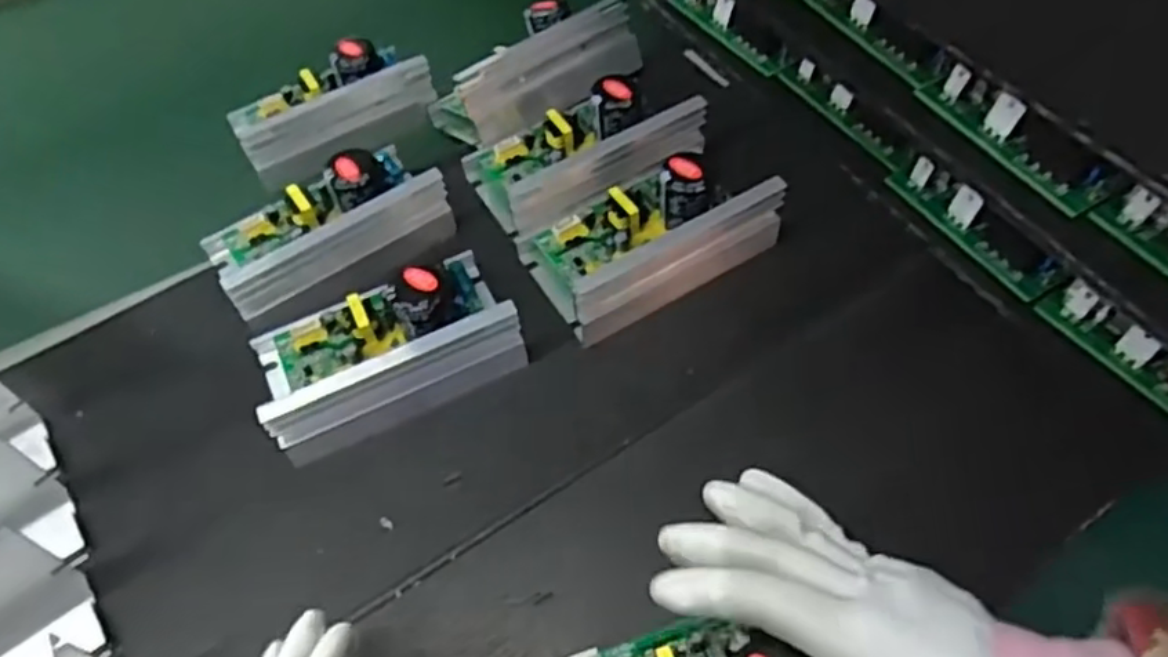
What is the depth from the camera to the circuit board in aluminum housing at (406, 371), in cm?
44.2
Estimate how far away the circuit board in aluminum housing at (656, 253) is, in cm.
47.2
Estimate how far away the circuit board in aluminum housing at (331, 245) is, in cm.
49.0
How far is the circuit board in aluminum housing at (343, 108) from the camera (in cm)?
57.5
